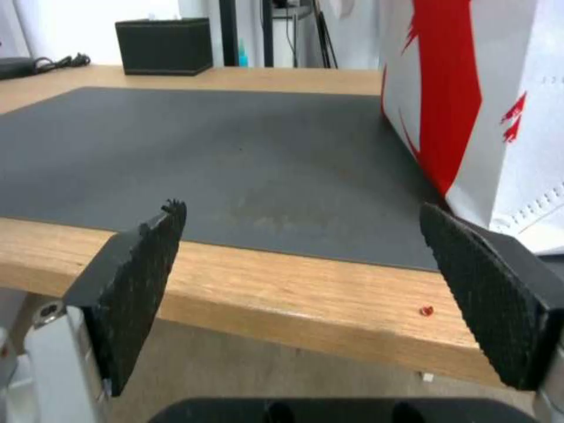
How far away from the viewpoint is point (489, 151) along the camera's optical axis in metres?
0.205

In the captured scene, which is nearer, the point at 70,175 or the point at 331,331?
the point at 331,331

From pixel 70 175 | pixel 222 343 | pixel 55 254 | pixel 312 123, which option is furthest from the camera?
pixel 222 343

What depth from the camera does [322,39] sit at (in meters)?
2.668

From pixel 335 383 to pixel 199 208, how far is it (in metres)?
0.885

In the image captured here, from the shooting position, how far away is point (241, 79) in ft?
2.276

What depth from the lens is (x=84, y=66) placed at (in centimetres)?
86.3

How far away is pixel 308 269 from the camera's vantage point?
23.8 cm

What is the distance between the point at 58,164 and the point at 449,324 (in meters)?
0.474

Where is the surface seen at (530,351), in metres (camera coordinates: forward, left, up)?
(0.073, -0.064, -0.027)

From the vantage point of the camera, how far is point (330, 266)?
0.239 meters

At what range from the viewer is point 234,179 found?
1.121 feet

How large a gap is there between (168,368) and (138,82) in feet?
2.556

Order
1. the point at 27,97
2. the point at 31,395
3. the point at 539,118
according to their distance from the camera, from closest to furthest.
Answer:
the point at 31,395 < the point at 539,118 < the point at 27,97

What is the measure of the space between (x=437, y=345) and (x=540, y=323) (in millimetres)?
132

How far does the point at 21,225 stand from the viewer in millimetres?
297

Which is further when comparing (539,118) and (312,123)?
(312,123)

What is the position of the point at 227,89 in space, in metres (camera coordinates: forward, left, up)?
(0.622, 0.122, 0.199)

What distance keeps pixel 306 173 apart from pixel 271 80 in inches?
14.79

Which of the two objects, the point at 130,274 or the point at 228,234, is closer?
the point at 130,274

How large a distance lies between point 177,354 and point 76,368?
1.168 meters

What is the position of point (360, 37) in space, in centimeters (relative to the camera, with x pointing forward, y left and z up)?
(281.0, -76.6, 128.3)

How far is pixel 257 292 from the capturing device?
22.4 cm
